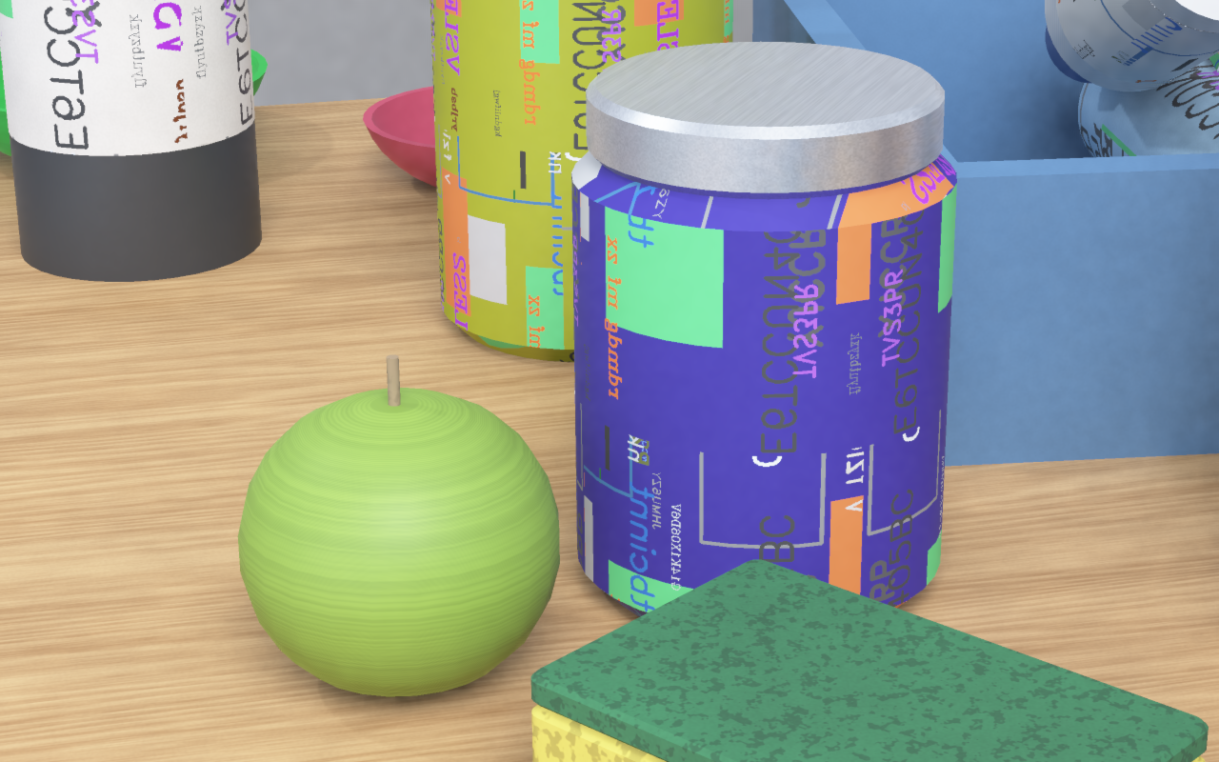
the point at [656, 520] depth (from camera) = 52.4 centimetres
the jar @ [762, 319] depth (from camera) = 49.9 centimetres
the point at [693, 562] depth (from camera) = 52.2 centimetres
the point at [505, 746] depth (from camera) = 49.2 centimetres
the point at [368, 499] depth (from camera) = 48.0 centimetres
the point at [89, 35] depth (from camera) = 73.1 centimetres
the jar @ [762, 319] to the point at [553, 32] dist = 17.8 centimetres
